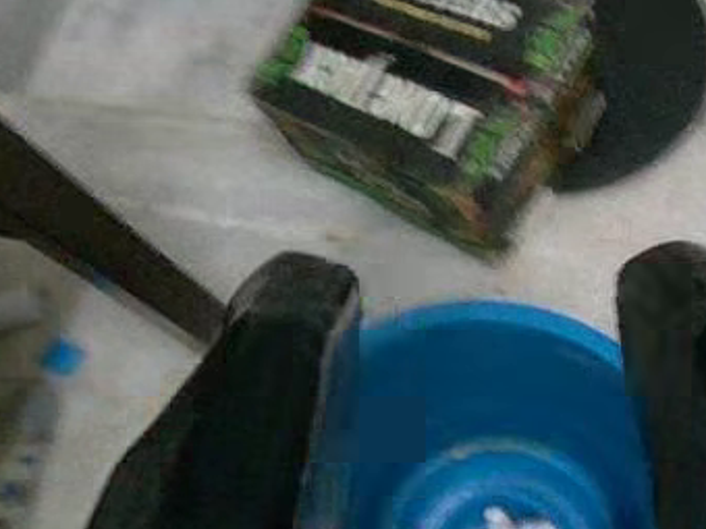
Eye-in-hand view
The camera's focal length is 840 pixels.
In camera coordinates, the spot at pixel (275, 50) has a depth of 68.4 cm.
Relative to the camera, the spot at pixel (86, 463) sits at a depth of 75.0 cm.
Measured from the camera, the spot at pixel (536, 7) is 60.6 cm away.
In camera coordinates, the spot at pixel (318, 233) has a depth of 76.2 cm.
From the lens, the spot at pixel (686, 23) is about 71.6 cm away.
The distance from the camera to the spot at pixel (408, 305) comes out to 72.1 cm.
